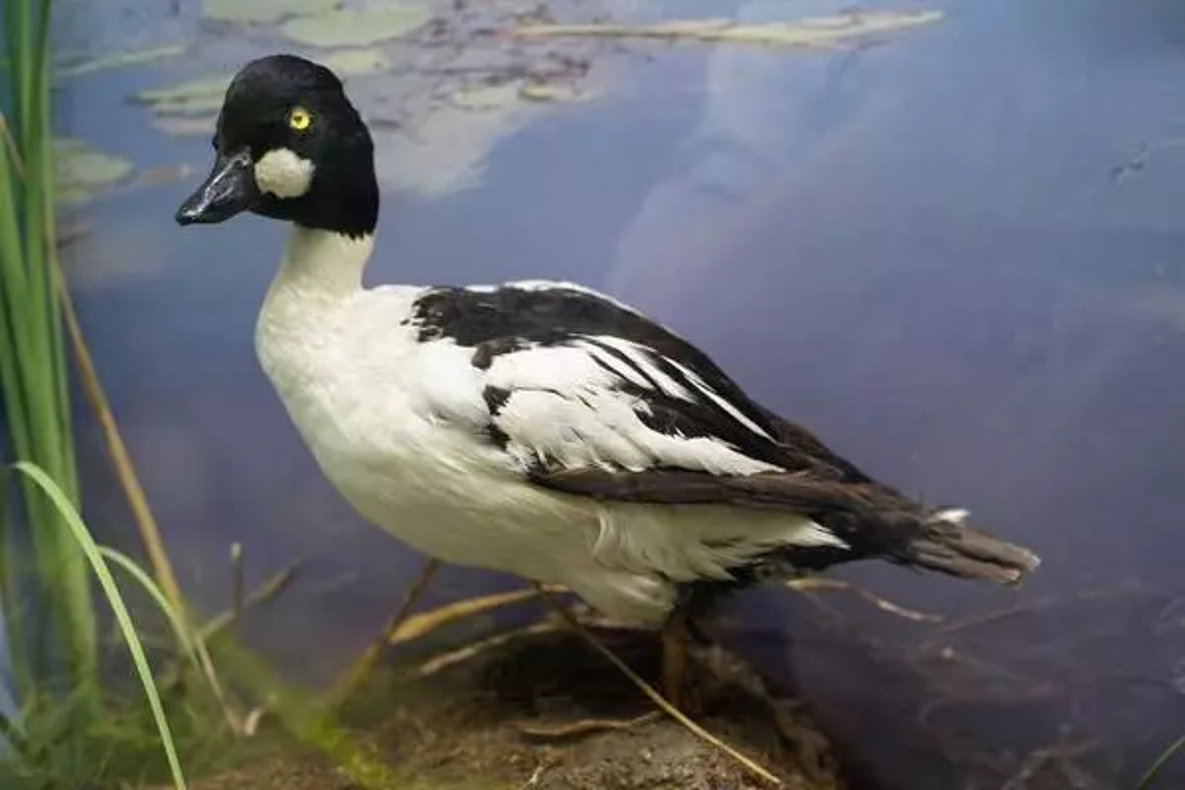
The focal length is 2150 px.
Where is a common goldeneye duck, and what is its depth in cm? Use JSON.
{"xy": [534, 405], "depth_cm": 97.3}
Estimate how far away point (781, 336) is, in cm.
112.8
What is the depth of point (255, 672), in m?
1.166
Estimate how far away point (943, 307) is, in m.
1.115
